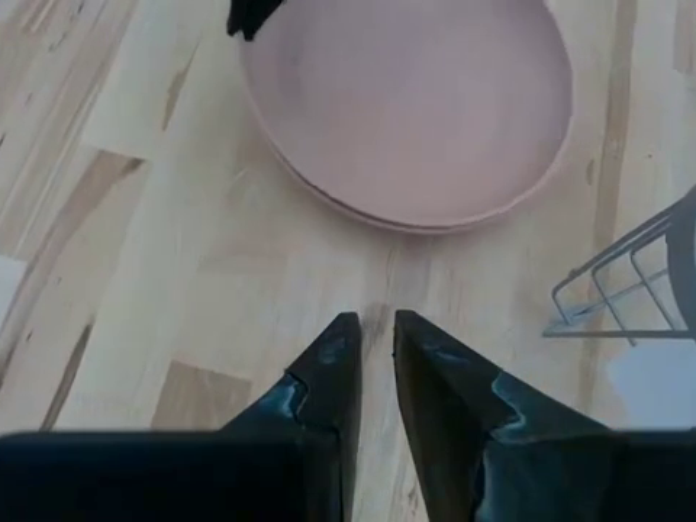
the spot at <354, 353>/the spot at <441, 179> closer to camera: the spot at <354, 353>
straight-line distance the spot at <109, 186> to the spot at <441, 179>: 19.3cm
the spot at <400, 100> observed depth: 29.3cm
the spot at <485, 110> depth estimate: 29.7cm
